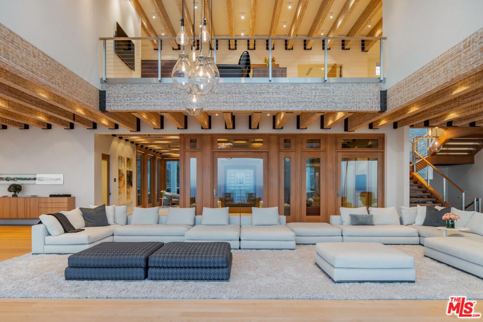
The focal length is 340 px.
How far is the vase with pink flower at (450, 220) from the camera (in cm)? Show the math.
Edges: (441, 218), (459, 218)
Actual span ≈ 32.1 cm
Span in pixels = 459 - 441 = 18 px
Depth = focal length · actual span / span in pixels = 340 · 32.1 / 18 = 606.3 cm
